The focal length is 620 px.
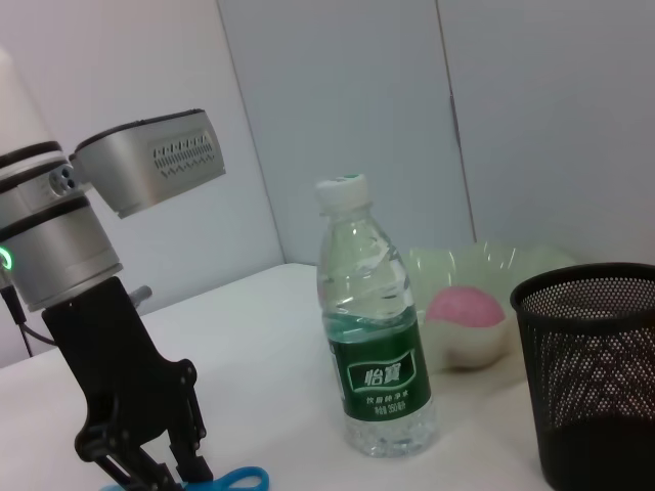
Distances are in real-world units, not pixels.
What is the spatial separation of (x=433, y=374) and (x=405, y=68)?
329 mm

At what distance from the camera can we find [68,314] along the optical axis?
0.329m

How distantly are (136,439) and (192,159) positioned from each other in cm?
15.7

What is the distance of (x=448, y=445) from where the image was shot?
0.394m

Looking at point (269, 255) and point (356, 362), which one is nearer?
point (356, 362)

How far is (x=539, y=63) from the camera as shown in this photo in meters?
0.528

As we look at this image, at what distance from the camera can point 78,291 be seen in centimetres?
32.7

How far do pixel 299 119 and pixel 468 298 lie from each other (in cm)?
43.8

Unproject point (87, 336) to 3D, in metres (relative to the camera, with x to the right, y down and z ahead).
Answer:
(-0.131, 0.047, 0.331)

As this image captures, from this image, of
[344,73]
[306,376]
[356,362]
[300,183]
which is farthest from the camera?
[300,183]

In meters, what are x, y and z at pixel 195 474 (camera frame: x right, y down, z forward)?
(-0.087, 0.143, 0.393)

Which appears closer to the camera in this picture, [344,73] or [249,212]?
[344,73]

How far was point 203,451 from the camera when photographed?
453 millimetres

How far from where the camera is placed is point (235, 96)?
91.9cm

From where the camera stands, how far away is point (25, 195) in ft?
1.041

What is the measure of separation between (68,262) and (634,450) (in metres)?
0.297

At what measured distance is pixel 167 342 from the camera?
0.719 meters

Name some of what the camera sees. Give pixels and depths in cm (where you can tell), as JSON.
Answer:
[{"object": "scissors", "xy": [230, 479]}, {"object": "bottle", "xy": [374, 358], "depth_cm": 37.3}, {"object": "pen holder", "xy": [594, 369], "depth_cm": 29.4}]
